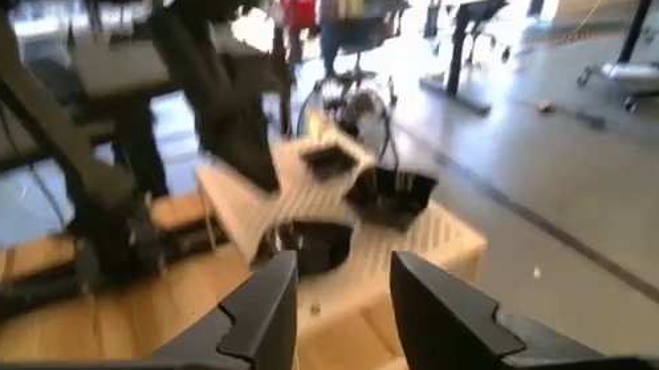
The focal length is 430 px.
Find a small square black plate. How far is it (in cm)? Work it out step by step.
Pixel: (329, 161)
Edges: (309, 167), (353, 157)
Size in pixels = √((353 - 309)² + (167 - 157)²) = 45 px
Actual size ≈ 6.3 cm
Distance = focal length × actual size / size in pixels = 430 × 6.3 / 45 = 60.2 cm
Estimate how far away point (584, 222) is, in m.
2.013
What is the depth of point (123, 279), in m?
0.636
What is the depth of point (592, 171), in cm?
235.0
